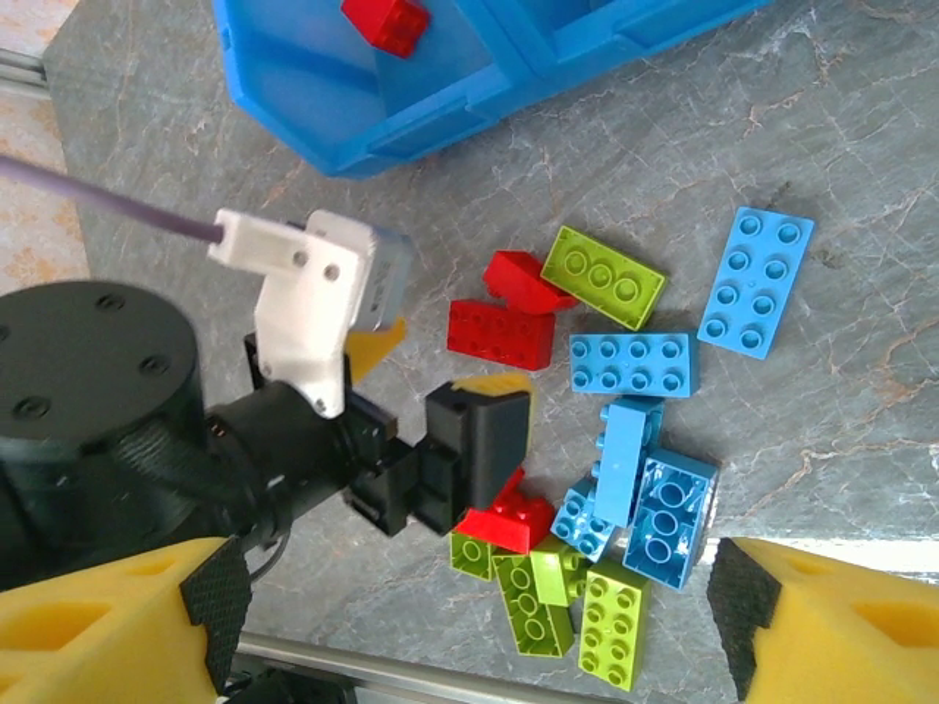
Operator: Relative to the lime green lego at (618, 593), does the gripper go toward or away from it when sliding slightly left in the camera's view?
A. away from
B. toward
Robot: A. away from
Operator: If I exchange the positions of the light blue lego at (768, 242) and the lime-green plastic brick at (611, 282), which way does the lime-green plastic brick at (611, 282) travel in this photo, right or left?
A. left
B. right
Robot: B. right
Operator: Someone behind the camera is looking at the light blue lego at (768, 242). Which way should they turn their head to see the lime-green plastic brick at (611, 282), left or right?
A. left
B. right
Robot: A. left
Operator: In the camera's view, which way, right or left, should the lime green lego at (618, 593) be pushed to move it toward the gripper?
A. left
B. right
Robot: A. left
